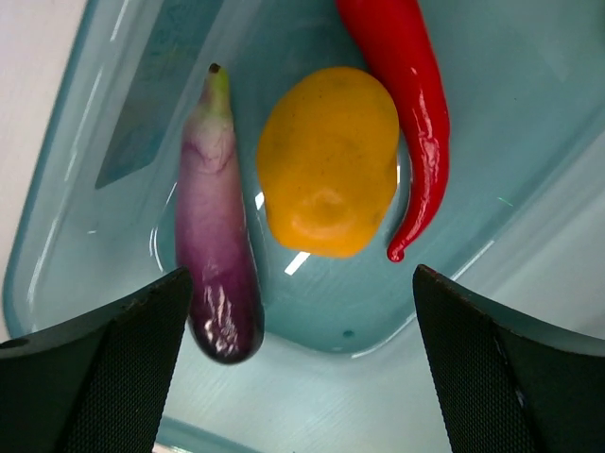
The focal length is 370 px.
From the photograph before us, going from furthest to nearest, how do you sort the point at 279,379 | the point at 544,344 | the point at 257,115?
1. the point at 279,379
2. the point at 257,115
3. the point at 544,344

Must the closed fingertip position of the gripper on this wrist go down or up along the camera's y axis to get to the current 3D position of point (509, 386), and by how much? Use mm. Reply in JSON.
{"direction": "down", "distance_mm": 19}

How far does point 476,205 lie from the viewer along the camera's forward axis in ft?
0.73

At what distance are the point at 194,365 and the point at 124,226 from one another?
12.4 cm

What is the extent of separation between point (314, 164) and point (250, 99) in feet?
0.23

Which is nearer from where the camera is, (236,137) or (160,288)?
(160,288)

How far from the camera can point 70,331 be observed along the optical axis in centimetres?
8.3

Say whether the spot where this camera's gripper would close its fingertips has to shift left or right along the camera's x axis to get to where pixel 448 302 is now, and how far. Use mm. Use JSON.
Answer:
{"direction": "right", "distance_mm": 47}

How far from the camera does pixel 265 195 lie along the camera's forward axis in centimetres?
17.1

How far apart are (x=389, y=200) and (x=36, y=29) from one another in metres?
0.19

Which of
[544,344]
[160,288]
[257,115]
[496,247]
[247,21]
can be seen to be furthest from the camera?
[496,247]

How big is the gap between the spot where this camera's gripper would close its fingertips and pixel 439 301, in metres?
0.06

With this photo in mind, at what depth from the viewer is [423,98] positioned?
0.17 metres

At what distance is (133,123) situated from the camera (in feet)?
0.49

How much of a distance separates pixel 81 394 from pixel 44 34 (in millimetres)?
184

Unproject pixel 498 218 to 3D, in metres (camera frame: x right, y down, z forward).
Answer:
(0.121, -0.002, 0.226)

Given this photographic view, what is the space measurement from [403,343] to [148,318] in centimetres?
21.2

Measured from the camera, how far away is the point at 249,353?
0.704 feet

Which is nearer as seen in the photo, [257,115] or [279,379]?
[257,115]

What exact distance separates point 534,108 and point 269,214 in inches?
6.09

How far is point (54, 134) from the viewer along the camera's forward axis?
0.20m

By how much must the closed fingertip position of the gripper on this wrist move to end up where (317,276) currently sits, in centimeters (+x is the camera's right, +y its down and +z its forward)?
(1.1, 1.8, 9.6)

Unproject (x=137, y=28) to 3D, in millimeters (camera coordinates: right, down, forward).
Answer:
(-54, -63, 119)

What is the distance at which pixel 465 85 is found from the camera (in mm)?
194

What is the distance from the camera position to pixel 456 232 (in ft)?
0.76

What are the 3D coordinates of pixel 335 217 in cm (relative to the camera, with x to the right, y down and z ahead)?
(1.4, -0.2, 16.1)

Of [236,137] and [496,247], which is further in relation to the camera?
[496,247]
